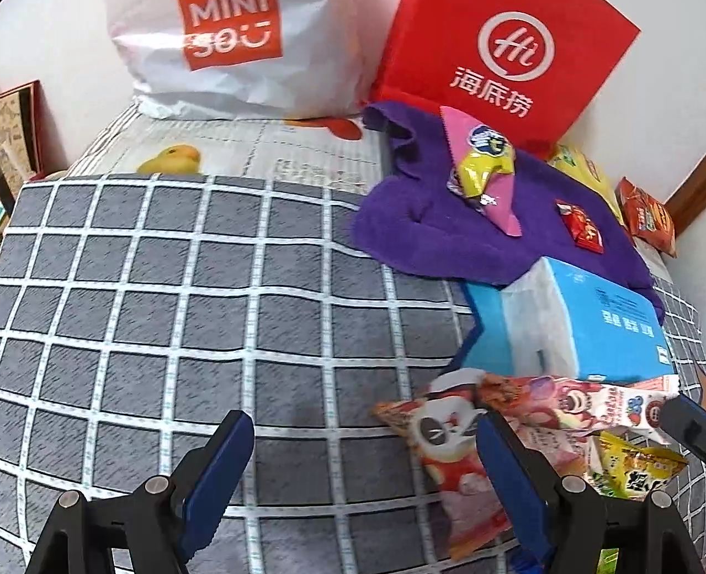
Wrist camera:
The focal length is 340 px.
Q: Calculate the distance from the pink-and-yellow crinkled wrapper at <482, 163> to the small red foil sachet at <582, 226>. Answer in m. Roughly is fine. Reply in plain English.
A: In the real scene, the pink-and-yellow crinkled wrapper at <482, 163> and the small red foil sachet at <582, 226> are separated by 0.17 m, point to point.
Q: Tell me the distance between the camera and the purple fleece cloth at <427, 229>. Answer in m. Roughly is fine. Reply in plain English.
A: The estimated depth of the purple fleece cloth at <427, 229> from the camera is 0.20 m.
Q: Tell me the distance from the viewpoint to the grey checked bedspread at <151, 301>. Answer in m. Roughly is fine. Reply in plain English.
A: From the viewpoint of this photo, the grey checked bedspread at <151, 301> is 0.17 m away.
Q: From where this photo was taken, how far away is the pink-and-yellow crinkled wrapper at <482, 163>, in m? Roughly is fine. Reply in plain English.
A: In camera coordinates, the pink-and-yellow crinkled wrapper at <482, 163> has a depth of 0.26 m.
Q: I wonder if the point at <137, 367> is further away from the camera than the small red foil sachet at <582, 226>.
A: No.
